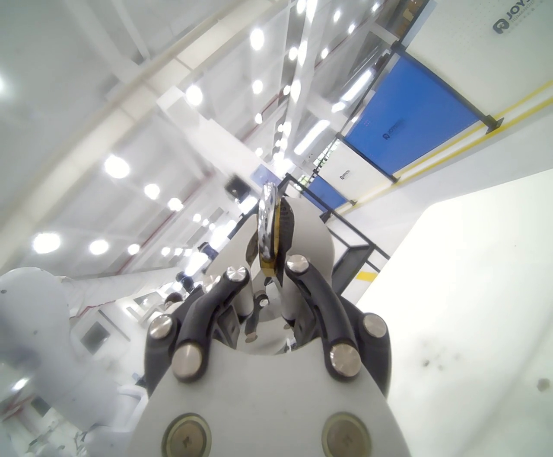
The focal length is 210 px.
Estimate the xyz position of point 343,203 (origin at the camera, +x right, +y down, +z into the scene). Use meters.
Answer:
(1.465, -0.357, 4.278)

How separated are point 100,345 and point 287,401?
644.8cm

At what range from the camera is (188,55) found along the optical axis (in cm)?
270.7

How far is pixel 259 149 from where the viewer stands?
572.6 cm

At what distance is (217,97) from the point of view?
3.65 m

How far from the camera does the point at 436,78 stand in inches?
67.59

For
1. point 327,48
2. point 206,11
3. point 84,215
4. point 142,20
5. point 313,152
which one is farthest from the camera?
point 313,152

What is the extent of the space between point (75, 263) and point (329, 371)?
5138 mm

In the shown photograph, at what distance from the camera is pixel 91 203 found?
316.4cm

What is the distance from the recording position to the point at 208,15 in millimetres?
2816

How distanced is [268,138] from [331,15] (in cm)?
287.0

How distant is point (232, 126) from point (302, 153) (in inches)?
97.99

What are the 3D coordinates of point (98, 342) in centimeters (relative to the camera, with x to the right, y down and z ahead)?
(-390.1, 273.8, 442.0)

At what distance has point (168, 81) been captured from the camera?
2.65 m

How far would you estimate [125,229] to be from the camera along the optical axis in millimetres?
4130

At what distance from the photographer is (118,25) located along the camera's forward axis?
2161 mm

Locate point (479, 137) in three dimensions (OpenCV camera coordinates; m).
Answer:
(1.900, -0.764, 1.756)

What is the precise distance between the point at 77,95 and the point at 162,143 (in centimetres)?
128.6

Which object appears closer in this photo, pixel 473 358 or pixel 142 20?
pixel 473 358

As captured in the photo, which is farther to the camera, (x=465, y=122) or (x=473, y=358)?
(x=465, y=122)

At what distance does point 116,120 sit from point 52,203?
1.28m

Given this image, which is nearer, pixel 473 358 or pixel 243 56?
pixel 473 358

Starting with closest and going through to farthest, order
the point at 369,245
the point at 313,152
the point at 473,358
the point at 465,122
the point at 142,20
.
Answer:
the point at 473,358 → the point at 369,245 → the point at 465,122 → the point at 142,20 → the point at 313,152
